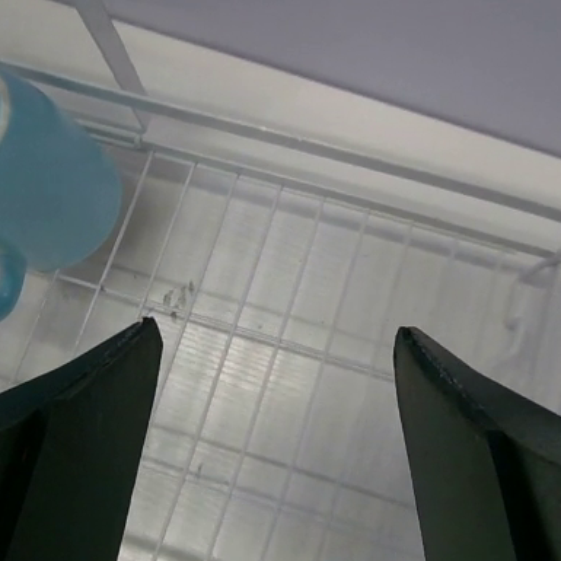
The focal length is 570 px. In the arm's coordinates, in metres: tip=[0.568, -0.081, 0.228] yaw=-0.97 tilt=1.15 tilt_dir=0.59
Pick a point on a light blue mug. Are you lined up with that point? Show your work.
Light blue mug: pixel (3, 174)
Spot straight below the gripper: (281, 389)
Error right in the image ≈ -0.118 m
Error up in the image ≈ 0.077 m
Image right, in the arm's axes = (cos(yaw), sin(yaw)) = (cos(-0.97), sin(-0.97)) = (0.565, -0.825)
Image up, in the arm's axes = (-sin(yaw), cos(yaw)) = (0.825, 0.565)
Move = error right × image right + error up × image up = -0.118 × (0.565, -0.825) + 0.077 × (0.825, 0.565) = (-0.003, 0.141) m
New position = tip + move = (0.568, -0.081) + (-0.003, 0.141) = (0.565, 0.060) m
Length of the move = √((-0.003)² + 0.141²) = 0.141 m
Lined up (within 0.02 m)? 0.141 ≥ 0.02, so no
